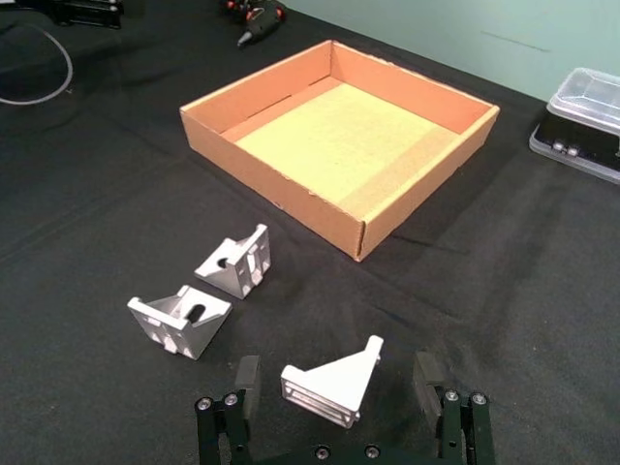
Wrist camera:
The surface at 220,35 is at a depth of 520 mm.
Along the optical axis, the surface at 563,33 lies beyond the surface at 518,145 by 223 mm.
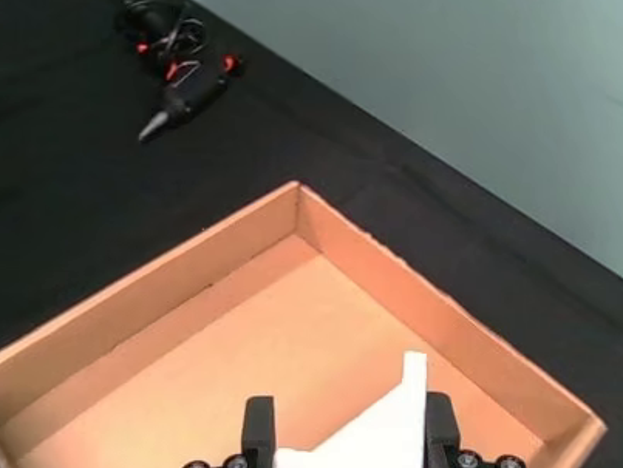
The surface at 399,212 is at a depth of 400 mm.
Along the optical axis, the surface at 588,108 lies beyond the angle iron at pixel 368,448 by 470 mm.
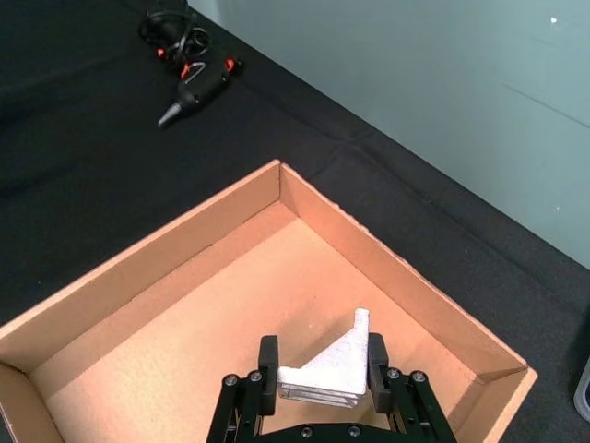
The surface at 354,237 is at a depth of 239 mm.
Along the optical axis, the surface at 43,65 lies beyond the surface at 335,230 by 125 mm.
